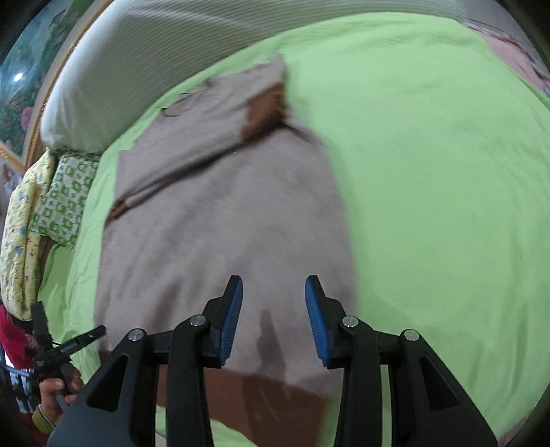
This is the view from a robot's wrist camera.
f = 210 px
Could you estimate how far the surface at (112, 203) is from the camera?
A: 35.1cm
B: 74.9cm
A
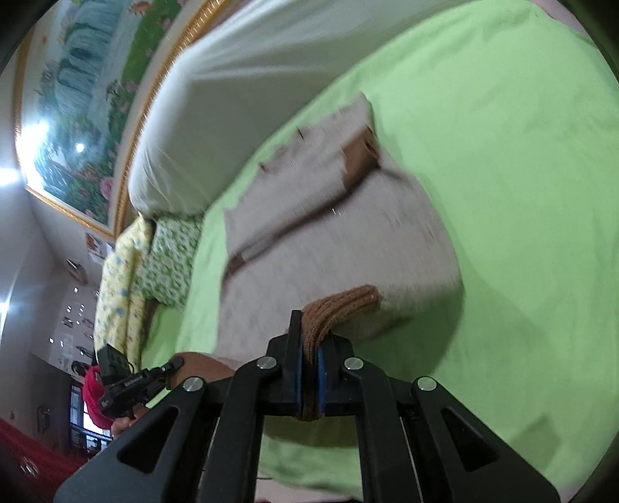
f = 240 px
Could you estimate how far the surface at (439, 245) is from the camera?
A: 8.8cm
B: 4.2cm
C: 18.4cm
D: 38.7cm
C
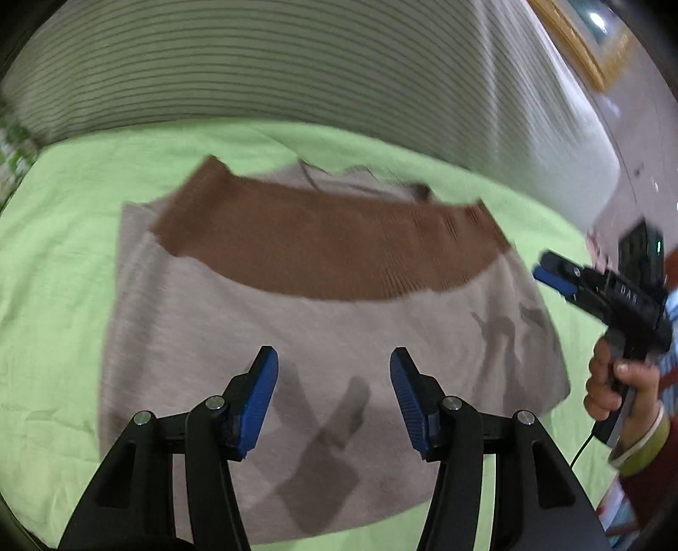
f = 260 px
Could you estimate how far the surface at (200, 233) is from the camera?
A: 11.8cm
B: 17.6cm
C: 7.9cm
B
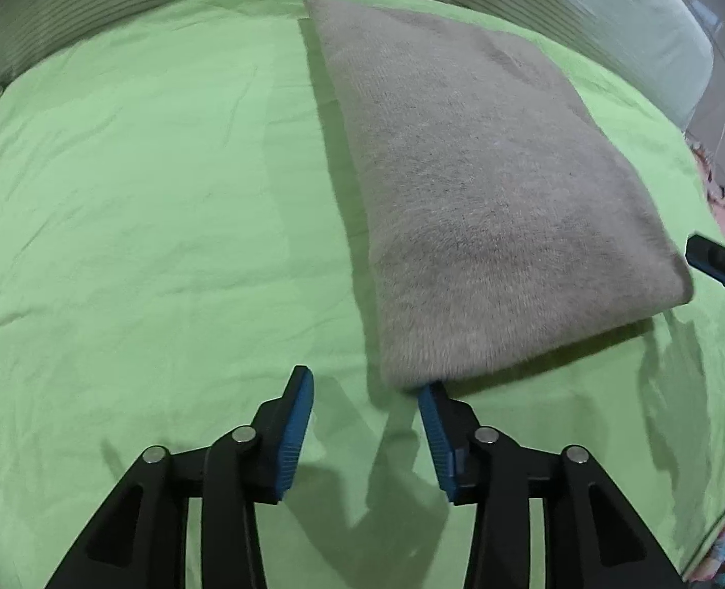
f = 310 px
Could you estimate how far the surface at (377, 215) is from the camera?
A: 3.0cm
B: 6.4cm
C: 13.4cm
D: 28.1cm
C
